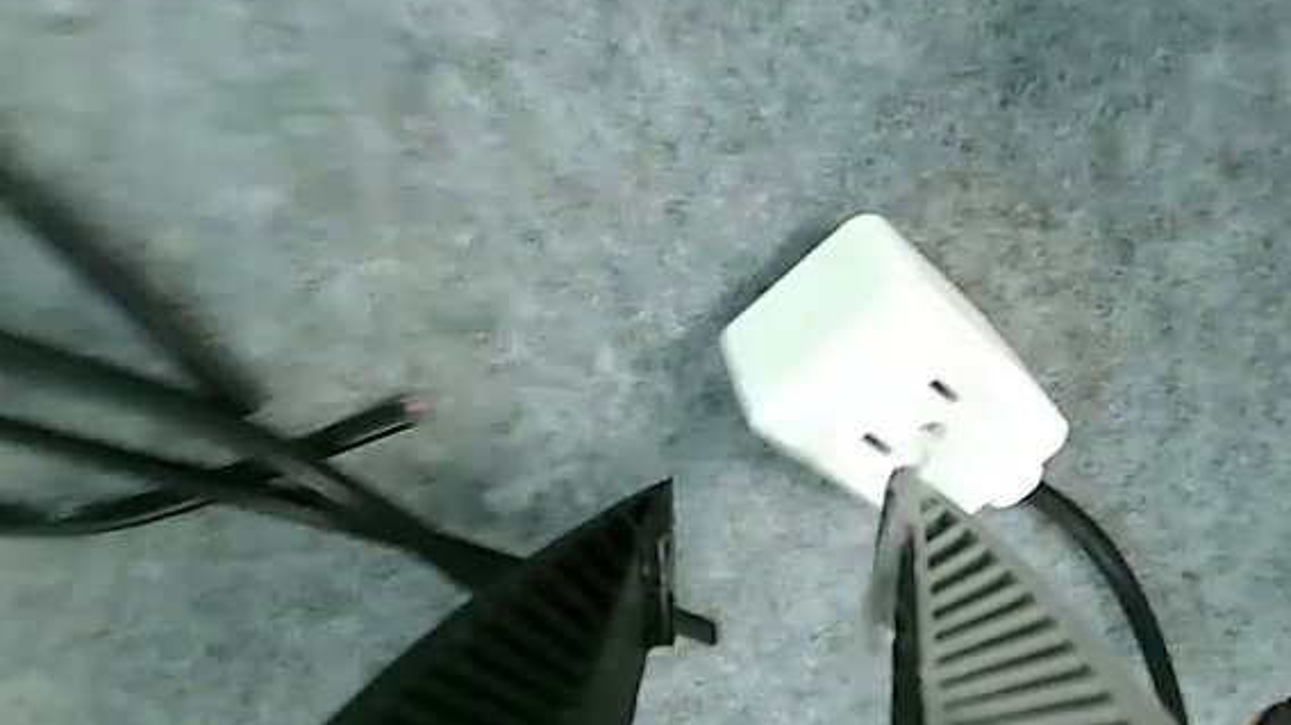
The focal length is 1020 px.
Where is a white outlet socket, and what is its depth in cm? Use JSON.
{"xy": [894, 367], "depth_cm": 13.7}
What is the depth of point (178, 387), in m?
0.148
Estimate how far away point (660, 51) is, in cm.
13.2
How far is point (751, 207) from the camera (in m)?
0.145
